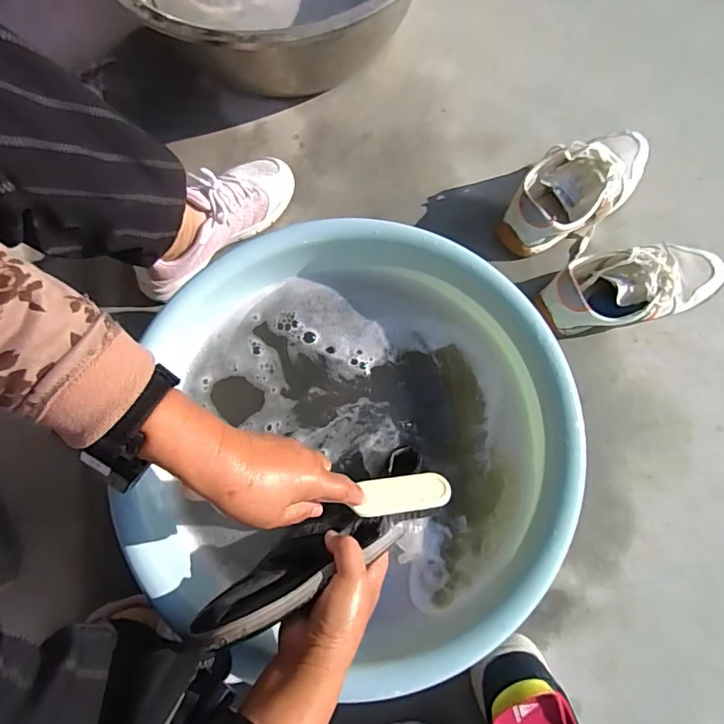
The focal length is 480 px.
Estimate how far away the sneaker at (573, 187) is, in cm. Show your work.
Edge pixels: (500, 241), (644, 136)
Real span across the line of sight: about 24.1 cm
Apparent span = sqrt((644 - 500)^2 + (241 - 136)^2) = 178 px
Distance from the camera = focal length * real span / apparent span = 480 * 24.1 / 178 = 65.0 cm
